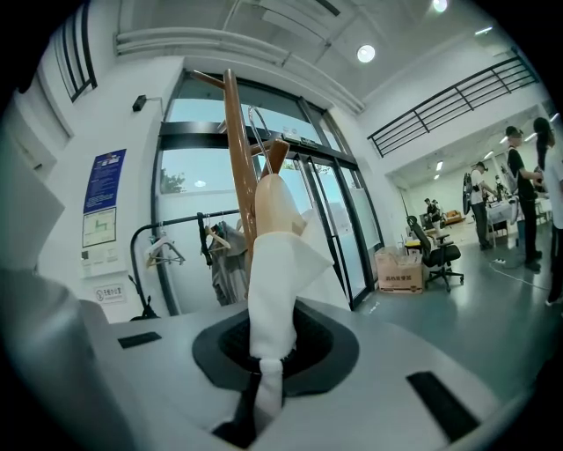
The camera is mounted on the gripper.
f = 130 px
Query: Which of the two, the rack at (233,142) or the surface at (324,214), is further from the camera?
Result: It's the surface at (324,214).
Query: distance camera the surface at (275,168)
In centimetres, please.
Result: Depth: 12.8 cm.
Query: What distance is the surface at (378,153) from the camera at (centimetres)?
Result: 311.1 cm.
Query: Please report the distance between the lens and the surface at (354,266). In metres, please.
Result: 1.891 m, roughly.
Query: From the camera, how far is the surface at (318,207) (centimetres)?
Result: The surface at (318,207) sits about 165.6 cm away.
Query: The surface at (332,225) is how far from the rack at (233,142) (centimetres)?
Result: Close to 170.7 cm.
